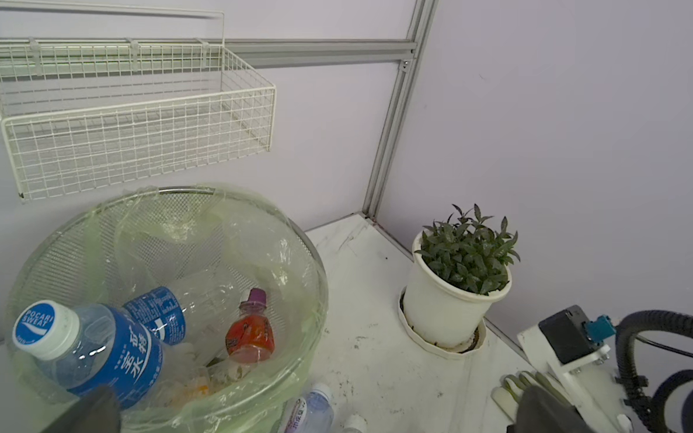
The range from the camera to the point at <480, 242> is 0.65 m.
The straight-line distance between the point at <512, 327> and the point at <292, 79> is 0.64 m.
Of the point at <186, 245> and the point at <436, 421>, the one farther from the camera is the point at <436, 421>.
The image puts the point at <439, 127> at a depth of 0.84 m.
The point at <76, 101> lies at a distance from the point at <480, 242> of about 0.61 m.
Of the point at <76, 101> and the point at <292, 79>, the camera is closer to the point at <76, 101>.
The image puts the point at <512, 327> at a depth of 0.85 m.
The point at <439, 127> lies at a distance from the point at <186, 245> of about 0.59 m.
